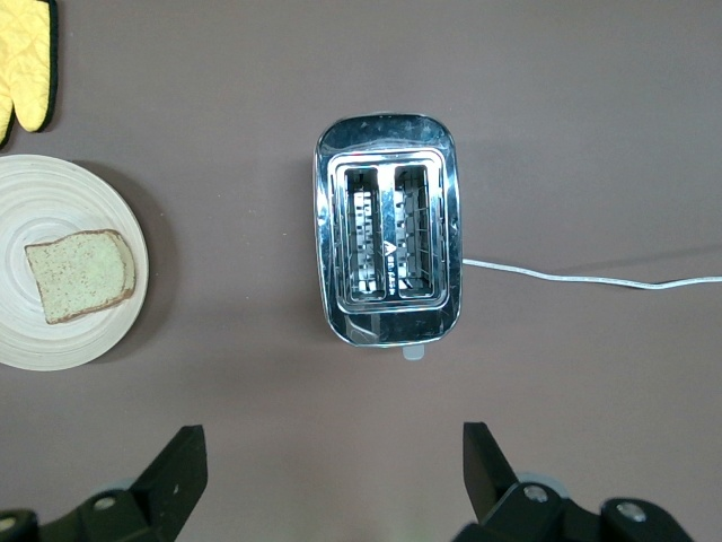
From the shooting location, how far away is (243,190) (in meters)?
0.635

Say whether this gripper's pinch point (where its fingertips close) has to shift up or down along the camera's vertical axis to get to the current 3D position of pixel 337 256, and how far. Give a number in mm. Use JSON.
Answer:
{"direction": "up", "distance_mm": 77}

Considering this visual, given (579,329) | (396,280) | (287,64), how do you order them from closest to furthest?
(396,280) < (287,64) < (579,329)

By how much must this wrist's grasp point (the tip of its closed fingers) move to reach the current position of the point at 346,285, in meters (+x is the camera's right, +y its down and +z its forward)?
(-0.007, -0.047, 0.308)

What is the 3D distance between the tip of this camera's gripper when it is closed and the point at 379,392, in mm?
521

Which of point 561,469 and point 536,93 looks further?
point 561,469

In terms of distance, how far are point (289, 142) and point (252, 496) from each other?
21.55 inches

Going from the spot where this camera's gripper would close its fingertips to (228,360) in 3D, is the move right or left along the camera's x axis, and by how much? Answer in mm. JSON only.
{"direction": "left", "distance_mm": 195}

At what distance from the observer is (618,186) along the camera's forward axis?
63.9cm

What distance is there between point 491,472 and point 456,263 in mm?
367

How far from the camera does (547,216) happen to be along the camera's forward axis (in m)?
0.642

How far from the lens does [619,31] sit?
0.616m

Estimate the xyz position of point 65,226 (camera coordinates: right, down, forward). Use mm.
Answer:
(-429, -67, 623)

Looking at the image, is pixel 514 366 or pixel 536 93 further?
pixel 514 366

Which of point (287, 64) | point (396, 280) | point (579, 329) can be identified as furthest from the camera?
point (579, 329)

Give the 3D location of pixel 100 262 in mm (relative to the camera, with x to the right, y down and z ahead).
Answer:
(-370, -14, 610)

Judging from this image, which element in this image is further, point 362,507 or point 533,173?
point 362,507

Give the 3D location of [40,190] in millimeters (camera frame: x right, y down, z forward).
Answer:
(-455, -116, 607)

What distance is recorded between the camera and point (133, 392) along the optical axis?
66.6 centimetres

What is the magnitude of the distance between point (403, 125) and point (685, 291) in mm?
525

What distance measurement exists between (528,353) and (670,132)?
0.384 meters

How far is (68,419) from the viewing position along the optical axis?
2.199 ft

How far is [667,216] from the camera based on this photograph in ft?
2.114

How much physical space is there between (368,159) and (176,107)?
0.342 metres

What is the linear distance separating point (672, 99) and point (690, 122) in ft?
0.141

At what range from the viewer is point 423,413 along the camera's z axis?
67.4 centimetres

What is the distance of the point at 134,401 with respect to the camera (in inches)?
26.29
